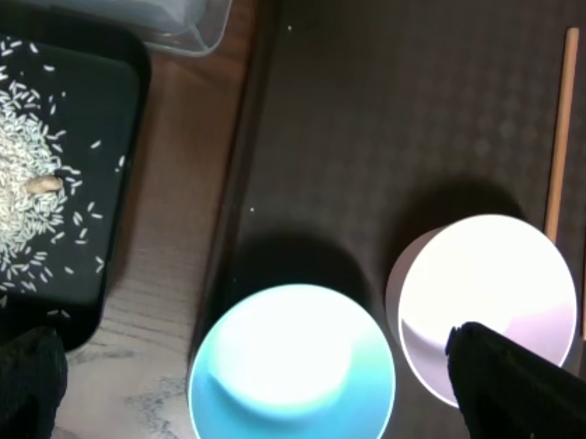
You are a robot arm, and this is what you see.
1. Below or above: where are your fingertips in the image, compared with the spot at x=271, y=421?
The fingertips appear above the spot at x=271, y=421 in the image.
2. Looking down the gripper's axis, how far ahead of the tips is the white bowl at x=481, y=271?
It's 18.6 centimeters.
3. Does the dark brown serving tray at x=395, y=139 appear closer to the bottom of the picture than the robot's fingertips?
No.
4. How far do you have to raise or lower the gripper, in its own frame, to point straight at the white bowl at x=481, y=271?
Shift 11.8 centimeters down.
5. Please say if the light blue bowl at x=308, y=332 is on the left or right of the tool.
I'd say right.
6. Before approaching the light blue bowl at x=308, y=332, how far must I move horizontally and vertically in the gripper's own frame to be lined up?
Shift 3.6 centimeters right and 14.1 centimeters down.
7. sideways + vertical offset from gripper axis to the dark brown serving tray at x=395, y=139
It's 9.9 centimeters right and 3.7 centimeters down.
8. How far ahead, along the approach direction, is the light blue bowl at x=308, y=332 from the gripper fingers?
15.3 centimeters.
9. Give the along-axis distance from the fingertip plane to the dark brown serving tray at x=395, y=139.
It's 23.1 centimeters.
